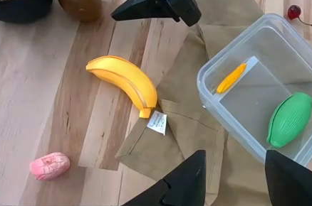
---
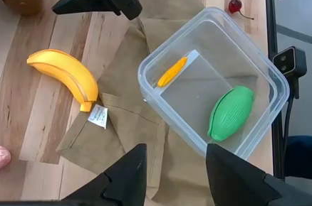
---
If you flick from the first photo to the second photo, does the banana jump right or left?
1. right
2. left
2
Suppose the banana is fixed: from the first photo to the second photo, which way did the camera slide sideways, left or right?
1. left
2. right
2
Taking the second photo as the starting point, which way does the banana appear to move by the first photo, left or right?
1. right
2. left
1
